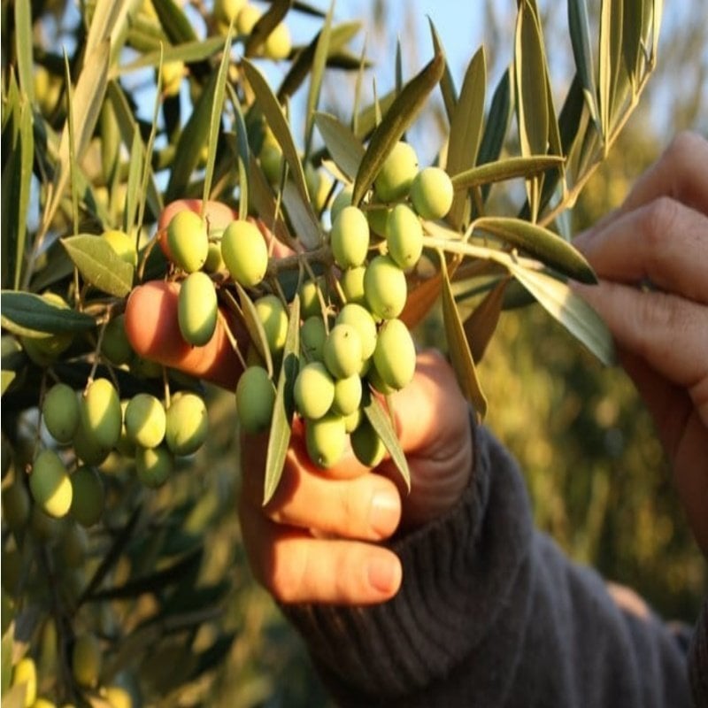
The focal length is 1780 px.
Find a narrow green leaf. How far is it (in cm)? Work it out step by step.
Pixel: (282, 405)
Opposite edges: (266, 503), (298, 296)
Size in pixels = sqrt((298 - 266)^2 + (503 - 296)^2) = 209 px
Actual size ≈ 6.2 cm
Distance from the camera = focal length * actual size / size in pixels = 1780 * 6.2 / 209 = 52.8 cm
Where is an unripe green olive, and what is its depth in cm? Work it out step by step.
Pixel: (197, 309)
Opposite edges: (196, 346), (197, 271)
Size in pixels = sqrt((197 - 196)^2 + (346 - 271)^2) = 75 px
Actual size ≈ 2.2 cm
Distance from the camera = focal length * actual size / size in pixels = 1780 * 2.2 / 75 = 52.2 cm
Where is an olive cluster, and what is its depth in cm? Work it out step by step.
Pixel: (352, 314)
Opposite edges: (307, 450), (413, 152)
Size in pixels = sqrt((413 - 307)^2 + (450 - 152)^2) = 316 px
Actual size ≈ 9.5 cm
Distance from the camera = focal length * actual size / size in pixels = 1780 * 9.5 / 316 = 53.5 cm
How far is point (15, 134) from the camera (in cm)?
58.3
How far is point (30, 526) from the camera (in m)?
0.646
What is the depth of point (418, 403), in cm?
71.9
